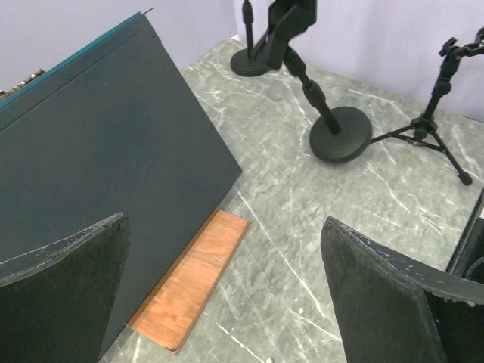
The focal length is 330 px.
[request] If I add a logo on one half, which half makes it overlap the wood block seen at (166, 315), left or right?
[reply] left
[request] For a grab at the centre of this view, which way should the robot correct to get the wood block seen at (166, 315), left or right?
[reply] left
